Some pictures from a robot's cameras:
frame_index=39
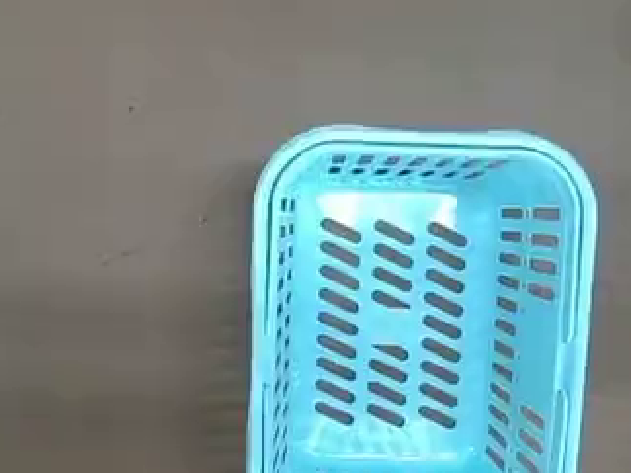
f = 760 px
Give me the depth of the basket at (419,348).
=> 59.4 centimeters or so.
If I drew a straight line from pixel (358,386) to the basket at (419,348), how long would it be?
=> 5.6 centimeters
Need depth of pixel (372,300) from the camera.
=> About 59.1 centimeters from the camera.
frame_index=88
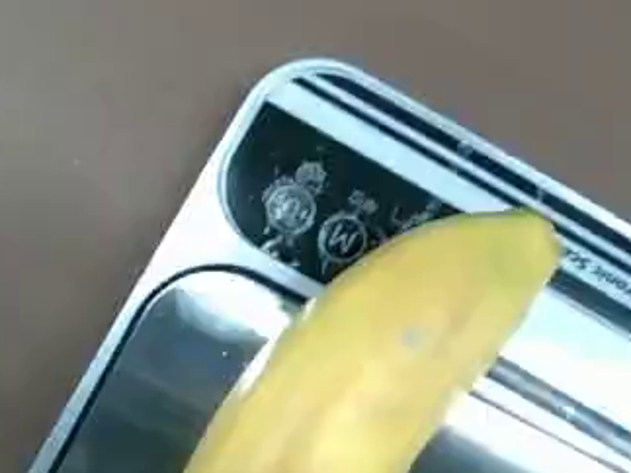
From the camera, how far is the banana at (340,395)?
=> The depth is 13.8 centimeters.
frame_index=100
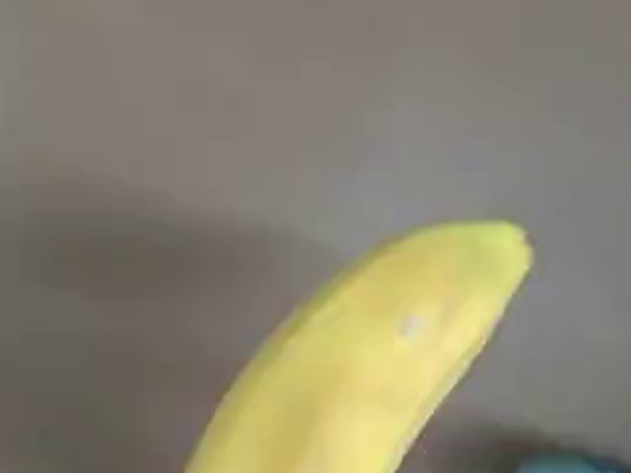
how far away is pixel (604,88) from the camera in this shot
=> About 44.3 centimeters from the camera.
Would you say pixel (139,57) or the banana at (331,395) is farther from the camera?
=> Looks like pixel (139,57).
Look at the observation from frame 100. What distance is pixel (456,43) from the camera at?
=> Around 43.9 centimeters.
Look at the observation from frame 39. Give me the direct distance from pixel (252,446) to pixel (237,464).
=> Straight line: 16.1 centimeters.
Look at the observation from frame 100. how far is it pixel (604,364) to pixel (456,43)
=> Roughly 20.4 centimeters.
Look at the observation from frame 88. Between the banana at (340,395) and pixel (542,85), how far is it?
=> Looks like 11.6 centimeters.
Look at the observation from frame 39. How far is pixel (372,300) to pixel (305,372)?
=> Around 7.7 centimeters.
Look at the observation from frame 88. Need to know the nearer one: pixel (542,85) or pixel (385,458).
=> That would be pixel (385,458).
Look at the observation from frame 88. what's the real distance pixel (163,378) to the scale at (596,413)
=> Roughly 10.6 centimeters.
